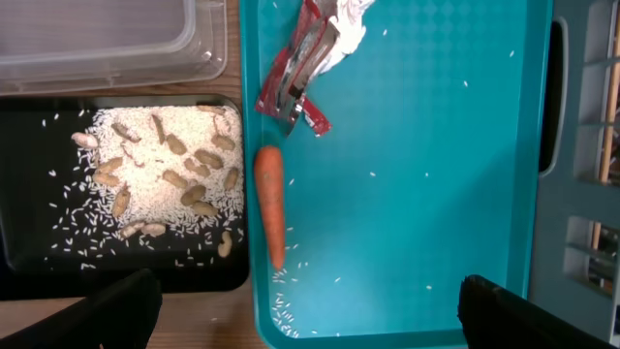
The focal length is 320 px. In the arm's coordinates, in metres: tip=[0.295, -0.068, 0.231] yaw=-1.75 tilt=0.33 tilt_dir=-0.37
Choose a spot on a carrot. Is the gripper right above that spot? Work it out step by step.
Carrot: at (267, 165)
Going straight down, the gripper lands at: (295, 178)
Error right in the picture ≈ -0.026 m
Error up in the picture ≈ 0.017 m
Picture right, in the arm's axes = (cos(yaw), sin(yaw)) = (cos(-1.75), sin(-1.75)) = (-0.178, -0.984)
Picture up, in the arm's axes = (-sin(yaw), cos(yaw)) = (0.984, -0.178)
Move = error right × picture right + error up × picture up = -0.026 × (-0.178, -0.984) + 0.017 × (0.984, -0.178) = (0.021, 0.023) m
Goal = tip + move = (0.295, -0.068) + (0.021, 0.023) = (0.316, -0.045) m
Distance to move = √(0.021² + 0.023²) = 0.031 m
Lined up (within 0.02 m)? 0.031 ≥ 0.02, so no
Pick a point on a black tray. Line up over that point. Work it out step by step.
Black tray: at (37, 146)
Going straight down, the gripper lands at: (295, 178)
Error right in the picture ≈ -0.256 m
Error up in the picture ≈ 0.031 m
Picture right, in the arm's axes = (cos(yaw), sin(yaw)) = (cos(-1.75), sin(-1.75)) = (-0.178, -0.984)
Picture up, in the arm's axes = (-sin(yaw), cos(yaw)) = (0.984, -0.178)
Move = error right × picture right + error up × picture up = -0.256 × (-0.178, -0.984) + 0.031 × (0.984, -0.178) = (0.076, 0.246) m
Goal = tip + move = (0.295, -0.068) + (0.076, 0.246) = (0.371, 0.178) m
Distance to move = √(0.076² + 0.246²) = 0.257 m
Lined up to begin with (within 0.02 m)? 0.257 ≥ 0.02, so no
